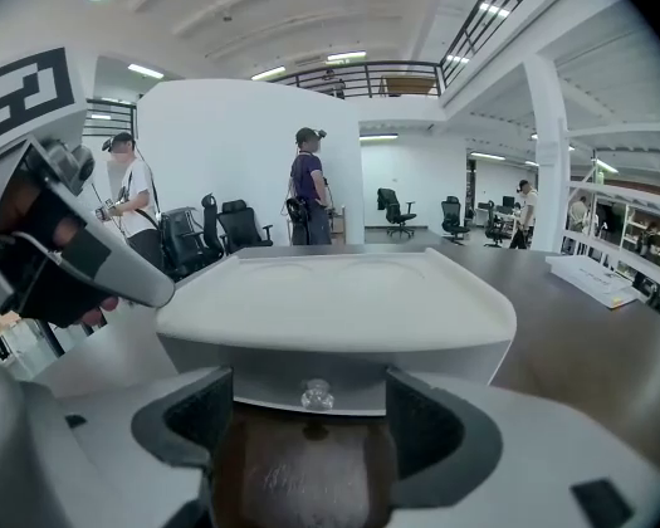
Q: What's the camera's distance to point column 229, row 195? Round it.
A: 2.46 m
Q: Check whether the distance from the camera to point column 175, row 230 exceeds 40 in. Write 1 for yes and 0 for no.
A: 1
